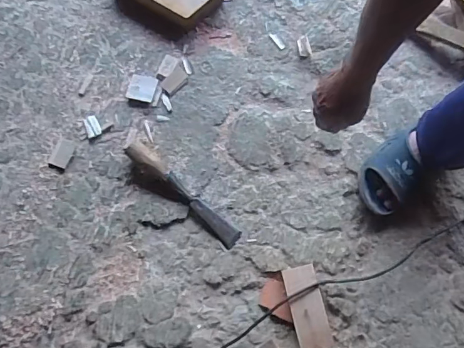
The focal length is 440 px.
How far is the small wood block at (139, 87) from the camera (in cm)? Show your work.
Opposite edges: (127, 86), (157, 91)
Actual size ≈ 6.6 cm
Size in the image = √((157 − 127)² + (91 − 86)²) = 30 px
Depth = focal length × actual size / size in the image = 440 × 6.6 / 30 = 96.8 cm
